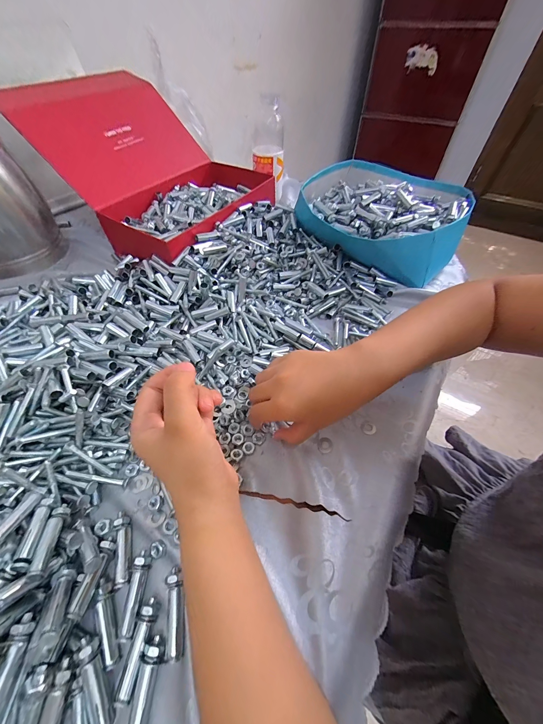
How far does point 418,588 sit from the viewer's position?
32.7 centimetres

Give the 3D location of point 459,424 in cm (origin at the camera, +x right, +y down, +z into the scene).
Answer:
(80.1, 26.5, 113.2)

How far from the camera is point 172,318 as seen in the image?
0.395 meters

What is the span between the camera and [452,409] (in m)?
1.161

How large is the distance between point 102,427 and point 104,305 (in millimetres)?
200

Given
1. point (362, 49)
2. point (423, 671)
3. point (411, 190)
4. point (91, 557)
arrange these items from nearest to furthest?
1. point (91, 557)
2. point (423, 671)
3. point (411, 190)
4. point (362, 49)

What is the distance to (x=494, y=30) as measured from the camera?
1.329 meters

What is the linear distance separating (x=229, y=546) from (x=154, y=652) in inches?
4.16

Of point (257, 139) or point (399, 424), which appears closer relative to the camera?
point (399, 424)

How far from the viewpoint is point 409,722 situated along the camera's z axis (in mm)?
286

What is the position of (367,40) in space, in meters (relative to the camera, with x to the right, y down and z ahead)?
(0.404, -1.359, 1.125)

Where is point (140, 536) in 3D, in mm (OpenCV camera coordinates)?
(-118, 158, 240)

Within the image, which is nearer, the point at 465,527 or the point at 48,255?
the point at 465,527

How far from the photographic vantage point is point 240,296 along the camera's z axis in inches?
16.22

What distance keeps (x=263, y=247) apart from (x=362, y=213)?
0.544 ft

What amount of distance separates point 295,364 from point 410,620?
34.6 centimetres

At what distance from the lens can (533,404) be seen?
3.916ft

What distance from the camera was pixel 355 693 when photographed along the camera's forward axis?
199 millimetres

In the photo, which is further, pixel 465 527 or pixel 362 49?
pixel 362 49

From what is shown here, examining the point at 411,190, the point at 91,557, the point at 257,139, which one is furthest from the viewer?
the point at 257,139

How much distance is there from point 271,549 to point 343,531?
0.220 ft

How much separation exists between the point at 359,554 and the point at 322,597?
46 mm

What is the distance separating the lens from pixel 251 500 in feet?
0.849
